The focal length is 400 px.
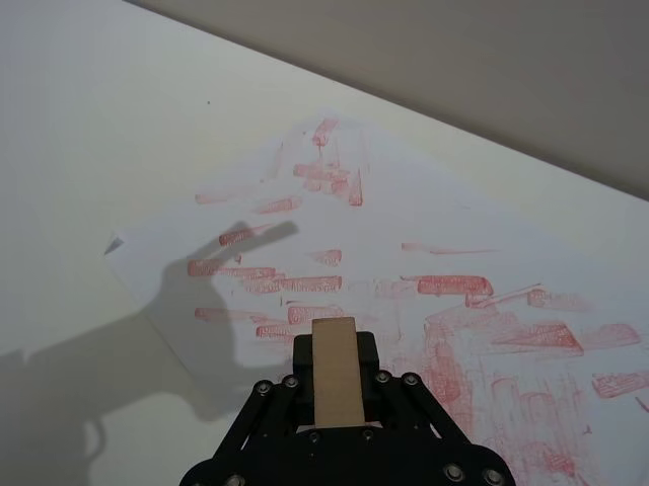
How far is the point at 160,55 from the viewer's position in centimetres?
39.2

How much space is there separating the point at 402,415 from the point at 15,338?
0.736ft

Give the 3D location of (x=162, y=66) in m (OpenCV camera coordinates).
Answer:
(-0.155, -0.171, 0.382)

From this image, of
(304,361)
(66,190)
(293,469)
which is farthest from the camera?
(66,190)

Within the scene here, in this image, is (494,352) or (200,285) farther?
(200,285)

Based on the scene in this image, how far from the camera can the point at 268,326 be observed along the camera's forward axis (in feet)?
0.723

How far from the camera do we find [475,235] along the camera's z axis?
0.248m

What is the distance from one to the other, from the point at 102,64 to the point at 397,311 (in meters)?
0.378

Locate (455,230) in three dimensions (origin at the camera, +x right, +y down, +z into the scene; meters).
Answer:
(0.083, -0.008, 0.251)

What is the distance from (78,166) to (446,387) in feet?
0.998

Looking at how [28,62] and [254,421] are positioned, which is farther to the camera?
[28,62]

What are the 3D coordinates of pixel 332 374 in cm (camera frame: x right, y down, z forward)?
(0.3, 4.7, 14.3)

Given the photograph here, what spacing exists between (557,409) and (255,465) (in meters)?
0.158

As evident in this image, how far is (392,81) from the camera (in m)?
0.324

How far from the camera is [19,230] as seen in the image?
10.78 inches

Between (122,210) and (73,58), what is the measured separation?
0.237 metres

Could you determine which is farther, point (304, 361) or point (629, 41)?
point (629, 41)

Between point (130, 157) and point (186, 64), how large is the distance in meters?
0.128

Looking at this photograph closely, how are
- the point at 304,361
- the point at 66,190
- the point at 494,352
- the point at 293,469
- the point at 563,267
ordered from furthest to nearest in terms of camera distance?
the point at 66,190, the point at 563,267, the point at 494,352, the point at 304,361, the point at 293,469

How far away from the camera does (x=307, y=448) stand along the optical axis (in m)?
0.107

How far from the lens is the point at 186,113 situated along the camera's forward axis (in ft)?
1.106

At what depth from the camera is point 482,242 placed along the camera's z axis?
0.804ft

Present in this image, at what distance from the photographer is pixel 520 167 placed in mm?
278
